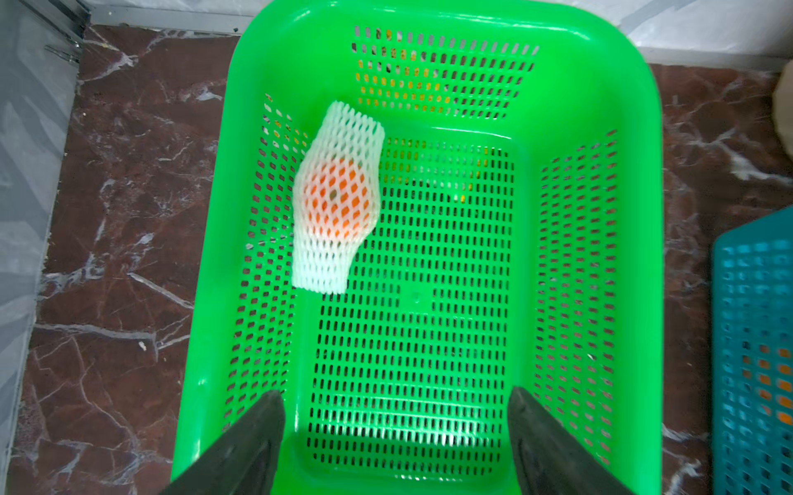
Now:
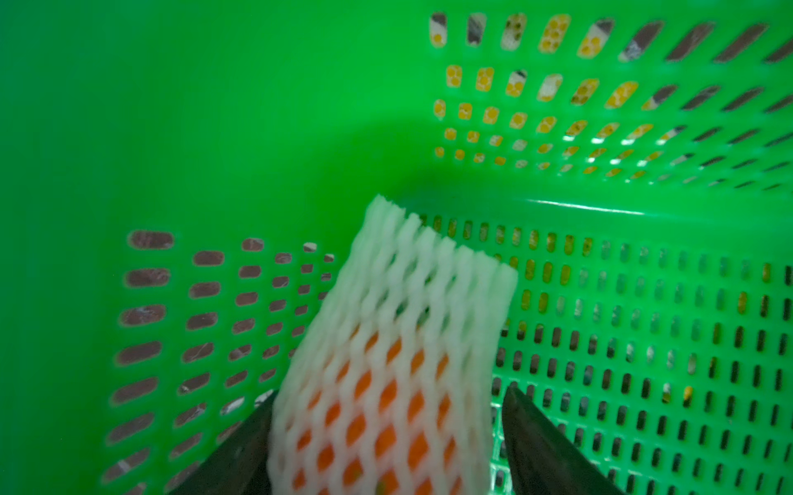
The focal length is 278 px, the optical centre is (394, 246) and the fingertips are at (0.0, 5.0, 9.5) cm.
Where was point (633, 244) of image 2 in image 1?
[441, 142]
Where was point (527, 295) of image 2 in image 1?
[401, 165]
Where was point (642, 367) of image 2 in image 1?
[447, 190]
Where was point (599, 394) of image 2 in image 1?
[431, 202]
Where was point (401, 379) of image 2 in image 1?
[346, 154]
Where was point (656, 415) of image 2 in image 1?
[452, 207]
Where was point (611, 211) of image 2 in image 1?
[431, 127]
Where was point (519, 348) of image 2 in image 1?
[399, 187]
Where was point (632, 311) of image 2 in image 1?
[442, 169]
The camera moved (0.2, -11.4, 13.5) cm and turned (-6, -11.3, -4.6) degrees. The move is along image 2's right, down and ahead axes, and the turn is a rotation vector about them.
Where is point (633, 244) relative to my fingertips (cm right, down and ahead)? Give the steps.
Match in image 1: (441, 142)
Lens distortion: small, but non-square pixels can throw off triangulation
Depth ~ 10.7 cm
Right of the camera = (x - centre x) * depth / focal length = (633 - 394) * 10.7 / 278 = 9.2 cm
Down from the camera = (y - centre y) * depth / focal length = (244 - 246) * 10.7 / 278 = -0.1 cm
From the fingertips = (right, down, depth) - fingertips = (9.2, -0.1, 10.7) - (0.0, 5.0, 9.5) = (9.2, -5.1, 1.2) cm
Between the fingers? no
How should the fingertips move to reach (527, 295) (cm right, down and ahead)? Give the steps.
Match in image 1: (401, 165)
Lens distortion: small, but non-square pixels can throw off triangulation
Depth ~ 11.7 cm
Right of the camera ~ 5.6 cm
Down from the camera ~ 1.9 cm
From the fingertips = (right, down, depth) - fingertips = (5.6, 1.9, 11.7) - (0.0, 5.0, 9.5) = (5.6, -3.1, 2.2) cm
Between the fingers? no
